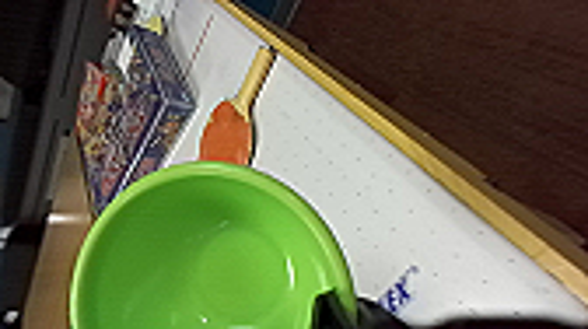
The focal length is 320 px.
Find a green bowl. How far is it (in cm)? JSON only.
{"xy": [211, 253], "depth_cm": 17.6}
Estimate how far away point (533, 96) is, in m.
0.856
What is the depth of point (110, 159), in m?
0.742
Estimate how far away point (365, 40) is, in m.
1.310
